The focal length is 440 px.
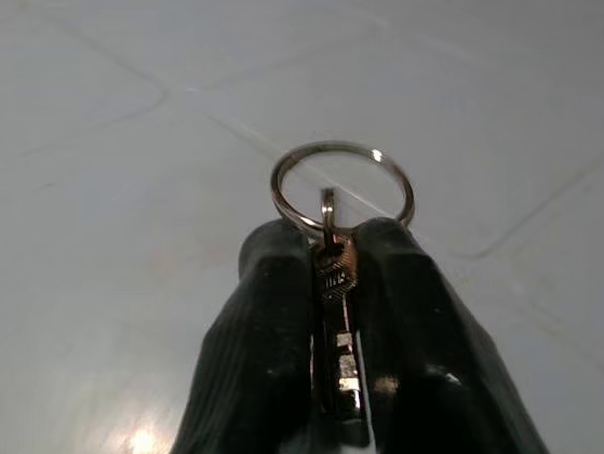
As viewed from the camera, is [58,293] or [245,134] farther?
[245,134]

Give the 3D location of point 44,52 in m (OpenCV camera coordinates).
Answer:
(-0.114, -0.077, 0.188)

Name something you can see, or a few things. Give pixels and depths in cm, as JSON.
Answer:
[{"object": "small metal key", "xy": [337, 320], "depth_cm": 8.8}]

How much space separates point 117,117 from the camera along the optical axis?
15.6 centimetres

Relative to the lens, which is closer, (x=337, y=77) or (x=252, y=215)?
(x=252, y=215)

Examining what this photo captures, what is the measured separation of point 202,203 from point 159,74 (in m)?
0.081

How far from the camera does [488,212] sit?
0.134 metres

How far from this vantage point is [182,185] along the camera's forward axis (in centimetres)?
13.2

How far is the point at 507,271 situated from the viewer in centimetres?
12.0

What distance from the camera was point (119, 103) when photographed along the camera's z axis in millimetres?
163

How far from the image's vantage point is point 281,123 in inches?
6.13

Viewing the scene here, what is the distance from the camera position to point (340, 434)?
0.278 ft

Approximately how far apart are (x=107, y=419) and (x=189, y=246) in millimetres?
45

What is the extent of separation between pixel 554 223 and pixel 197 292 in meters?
0.106

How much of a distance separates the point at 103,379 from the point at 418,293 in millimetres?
68

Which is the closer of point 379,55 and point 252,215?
point 252,215

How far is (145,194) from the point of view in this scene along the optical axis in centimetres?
13.0

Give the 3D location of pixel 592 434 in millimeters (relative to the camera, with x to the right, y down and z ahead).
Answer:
(58, 42, 92)
